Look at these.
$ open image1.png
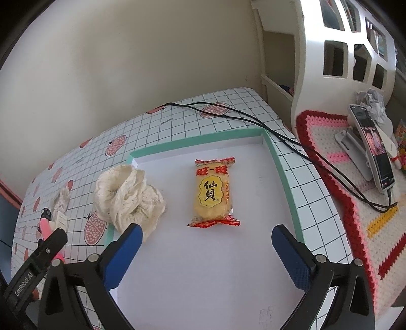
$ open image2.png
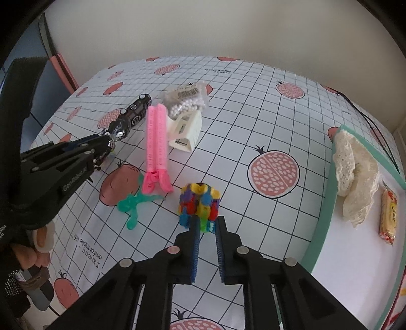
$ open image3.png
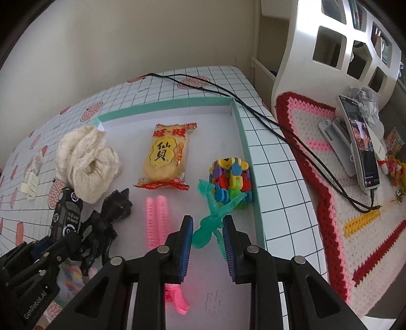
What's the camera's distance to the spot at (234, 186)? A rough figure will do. 130 millimeters, roughly.
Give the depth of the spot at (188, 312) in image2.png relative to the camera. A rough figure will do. 115 millimeters, roughly.
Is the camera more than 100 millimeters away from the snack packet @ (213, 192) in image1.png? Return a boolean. true
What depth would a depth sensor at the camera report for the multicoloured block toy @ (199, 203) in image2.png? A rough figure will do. I'd estimate 130 millimeters.
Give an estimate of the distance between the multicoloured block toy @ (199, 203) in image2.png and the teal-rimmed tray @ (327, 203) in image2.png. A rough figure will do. Estimated: 142 millimeters.
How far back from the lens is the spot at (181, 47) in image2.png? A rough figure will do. About 427 millimeters.
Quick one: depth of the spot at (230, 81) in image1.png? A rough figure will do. Close to 436 millimeters.
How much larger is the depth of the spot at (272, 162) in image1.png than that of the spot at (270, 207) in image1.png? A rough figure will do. The spot at (272, 162) in image1.png sits 28 millimeters further back.
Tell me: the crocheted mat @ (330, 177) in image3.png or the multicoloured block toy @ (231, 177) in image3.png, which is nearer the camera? the multicoloured block toy
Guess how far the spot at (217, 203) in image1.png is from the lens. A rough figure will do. Close to 167 millimeters.
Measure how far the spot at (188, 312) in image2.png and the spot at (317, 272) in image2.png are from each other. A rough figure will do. Close to 141 millimeters.
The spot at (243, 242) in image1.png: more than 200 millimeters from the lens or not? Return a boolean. false
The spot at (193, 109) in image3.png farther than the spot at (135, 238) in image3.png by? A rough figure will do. Depth difference is 76 millimeters.
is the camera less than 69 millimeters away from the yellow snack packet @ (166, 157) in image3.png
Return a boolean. false
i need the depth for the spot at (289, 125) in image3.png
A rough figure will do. About 219 millimeters.
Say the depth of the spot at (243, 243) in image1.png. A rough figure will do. That's 160 millimeters.
